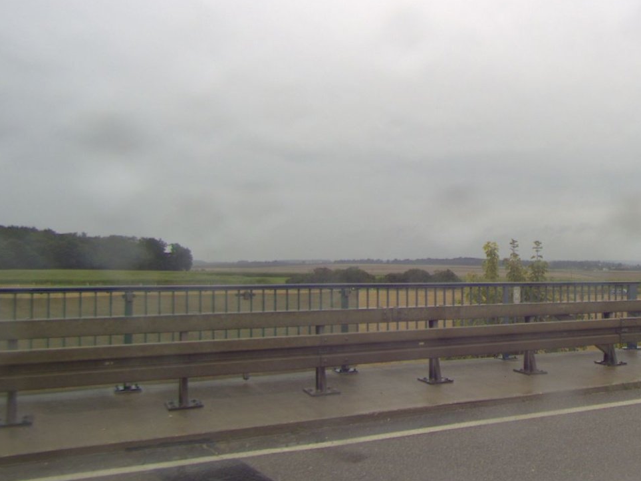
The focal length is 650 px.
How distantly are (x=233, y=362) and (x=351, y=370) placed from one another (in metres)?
1.83

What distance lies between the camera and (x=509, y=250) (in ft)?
45.7

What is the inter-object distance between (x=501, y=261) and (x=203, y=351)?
29.7 ft

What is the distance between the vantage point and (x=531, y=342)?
24.1 ft

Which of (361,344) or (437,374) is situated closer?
(361,344)

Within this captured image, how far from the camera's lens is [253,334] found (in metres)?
6.26

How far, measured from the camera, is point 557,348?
30.0 ft

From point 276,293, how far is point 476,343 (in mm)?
2285

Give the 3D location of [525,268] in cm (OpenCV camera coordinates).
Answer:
(452, 59, 1396)

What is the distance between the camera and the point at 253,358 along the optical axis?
625 centimetres

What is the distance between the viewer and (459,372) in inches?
294

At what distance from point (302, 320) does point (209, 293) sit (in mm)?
1168

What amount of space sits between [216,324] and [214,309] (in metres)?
0.91

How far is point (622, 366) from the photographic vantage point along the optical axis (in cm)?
766

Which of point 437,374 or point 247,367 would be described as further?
point 437,374

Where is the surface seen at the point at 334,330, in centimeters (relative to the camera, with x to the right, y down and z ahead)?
(16, 98, 751)

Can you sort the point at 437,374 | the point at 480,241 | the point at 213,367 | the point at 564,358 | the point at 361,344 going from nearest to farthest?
1. the point at 213,367
2. the point at 361,344
3. the point at 437,374
4. the point at 564,358
5. the point at 480,241

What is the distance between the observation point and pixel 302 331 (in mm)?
7455

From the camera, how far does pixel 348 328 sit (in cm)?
772

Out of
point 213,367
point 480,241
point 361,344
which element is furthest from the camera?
point 480,241

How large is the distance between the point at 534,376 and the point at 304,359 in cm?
275

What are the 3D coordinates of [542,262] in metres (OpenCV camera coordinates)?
(4.73, 0.44, 13.41)
